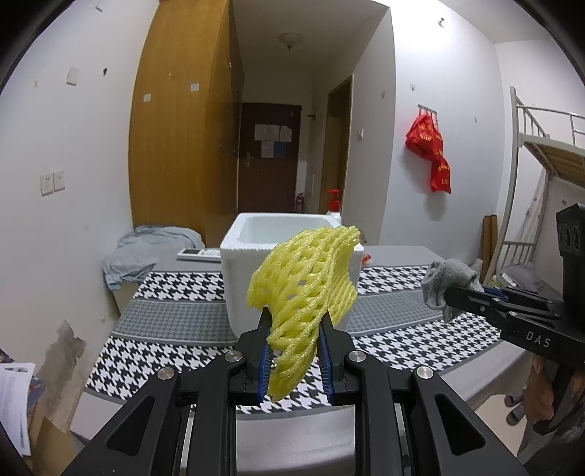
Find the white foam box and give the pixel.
241,256
